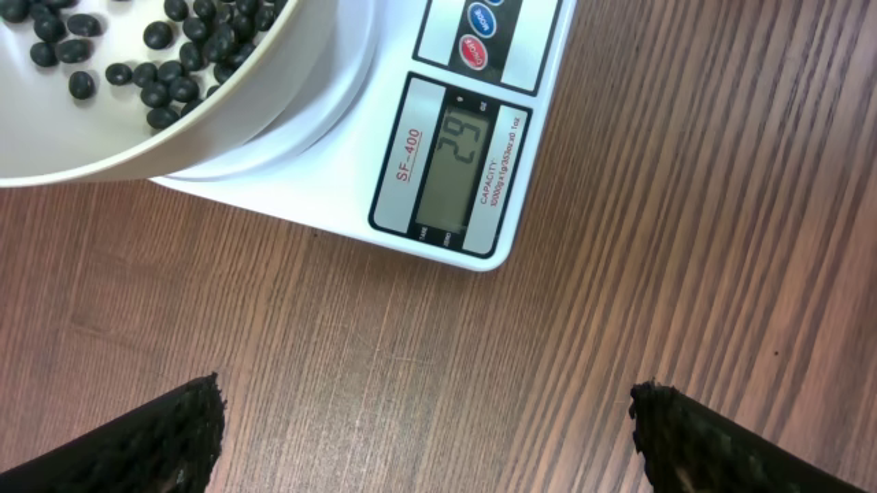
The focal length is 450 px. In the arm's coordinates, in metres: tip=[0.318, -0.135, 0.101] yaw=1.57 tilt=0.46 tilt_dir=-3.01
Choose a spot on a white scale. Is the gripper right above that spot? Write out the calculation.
White scale: at (391, 163)
Spot straight below the gripper: (454, 320)
Offset right in the picture ≈ -0.026 m
Offset up in the picture ≈ 0.069 m
Picture right, in the arm's axes = (cos(yaw), sin(yaw)) = (cos(1.57), sin(1.57)) = (0.001, 1.000)
Picture up, in the arm's axes = (-sin(yaw), cos(yaw)) = (-1.000, 0.001)
Move = offset right × picture right + offset up × picture up = -0.026 × (0.001, 1.000) + 0.069 × (-1.000, 0.001) = (-0.069, -0.026) m
New position = tip + move = (0.318, -0.135) + (-0.069, -0.026) = (0.249, -0.161) m
Length of the move = √((-0.069)² + (-0.026)²) = 0.074 m
Lined up (within 0.02 m)? 0.074 ≥ 0.02, so no
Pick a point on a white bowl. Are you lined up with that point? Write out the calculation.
White bowl: at (71, 141)
Spot straight below the gripper: (454, 320)
Offset right in the picture ≈ -0.139 m
Offset up in the picture ≈ 0.072 m
Picture right, in the arm's axes = (cos(yaw), sin(yaw)) = (cos(1.57), sin(1.57)) = (0.001, 1.000)
Picture up, in the arm's axes = (-sin(yaw), cos(yaw)) = (-1.000, 0.001)
Move = offset right × picture right + offset up × picture up = -0.139 × (0.001, 1.000) + 0.072 × (-1.000, 0.001) = (-0.072, -0.139) m
New position = tip + move = (0.318, -0.135) + (-0.072, -0.139) = (0.246, -0.274) m
Length of the move = √((-0.072)² + (-0.139)²) = 0.157 m
Lined up (within 0.02 m)? 0.157 ≥ 0.02, so no
